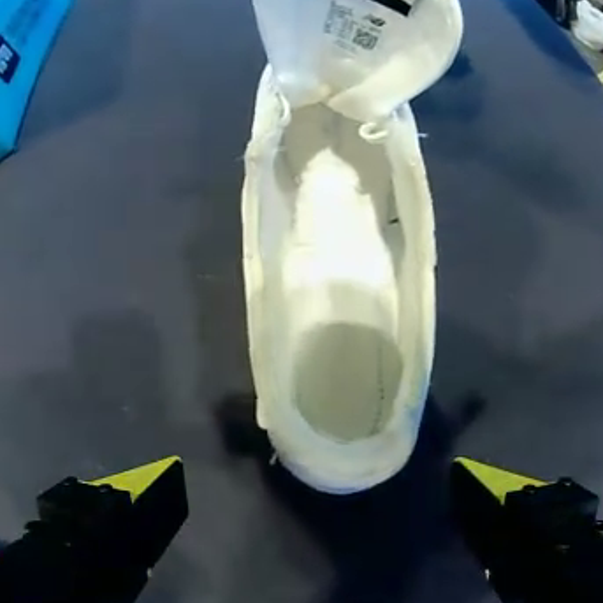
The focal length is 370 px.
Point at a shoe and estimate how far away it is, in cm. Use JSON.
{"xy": [341, 245], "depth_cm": 21.4}
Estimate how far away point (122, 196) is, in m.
0.25
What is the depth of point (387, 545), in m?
0.20
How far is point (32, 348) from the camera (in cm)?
23.1
